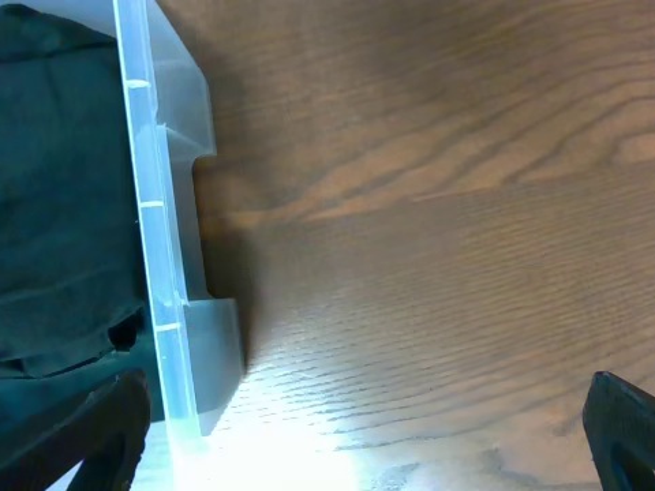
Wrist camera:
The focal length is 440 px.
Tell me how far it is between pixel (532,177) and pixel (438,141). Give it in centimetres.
~7.1 centimeters

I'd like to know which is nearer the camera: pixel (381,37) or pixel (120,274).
pixel (120,274)

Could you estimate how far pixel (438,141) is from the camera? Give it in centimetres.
~30.8 centimeters

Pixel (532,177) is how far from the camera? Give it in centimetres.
~30.0 centimeters

